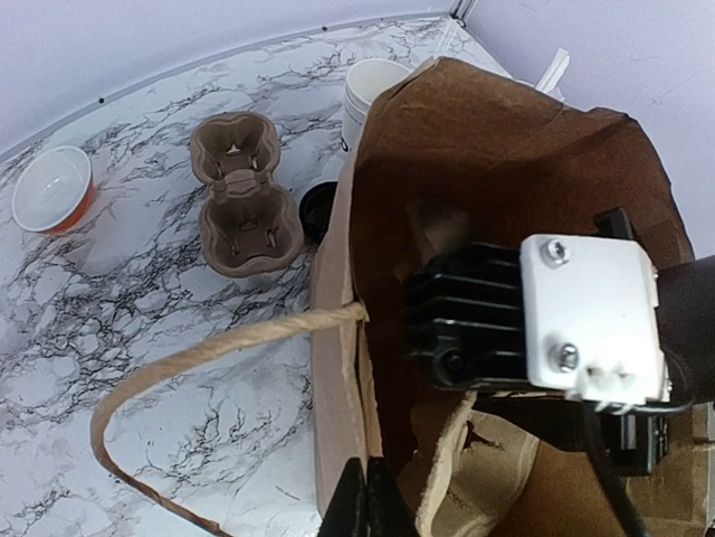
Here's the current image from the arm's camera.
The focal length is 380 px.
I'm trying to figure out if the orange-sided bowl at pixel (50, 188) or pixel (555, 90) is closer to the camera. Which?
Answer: The orange-sided bowl at pixel (50, 188) is nearer the lens.
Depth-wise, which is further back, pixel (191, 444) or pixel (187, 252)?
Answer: Pixel (187, 252) is more distant.
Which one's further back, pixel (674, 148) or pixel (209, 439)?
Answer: Pixel (674, 148), by depth.
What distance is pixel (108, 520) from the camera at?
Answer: Looks like 281 mm.
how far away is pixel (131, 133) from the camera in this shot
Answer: Its depth is about 431 mm.
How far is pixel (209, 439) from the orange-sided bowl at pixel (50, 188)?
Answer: That's roughly 365 mm.
